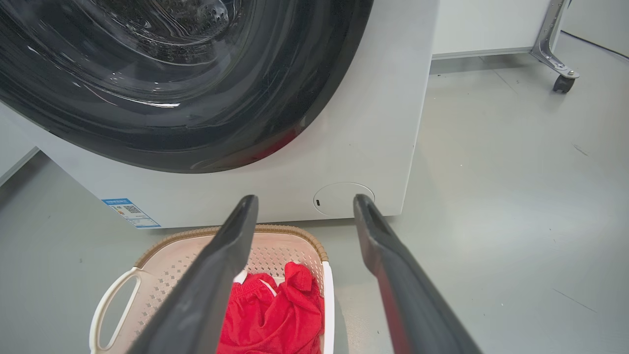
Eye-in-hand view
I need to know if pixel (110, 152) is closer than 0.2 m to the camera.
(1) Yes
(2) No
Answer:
(2)
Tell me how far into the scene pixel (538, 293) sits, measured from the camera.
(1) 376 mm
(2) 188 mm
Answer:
(1)
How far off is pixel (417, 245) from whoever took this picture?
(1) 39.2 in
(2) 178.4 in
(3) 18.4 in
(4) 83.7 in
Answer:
(3)
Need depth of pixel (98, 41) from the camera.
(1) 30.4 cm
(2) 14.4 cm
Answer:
(1)
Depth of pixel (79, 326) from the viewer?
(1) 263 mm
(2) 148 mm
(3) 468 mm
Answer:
(3)
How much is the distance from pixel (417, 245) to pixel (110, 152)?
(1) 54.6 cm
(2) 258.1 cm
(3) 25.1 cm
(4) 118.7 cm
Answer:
(1)
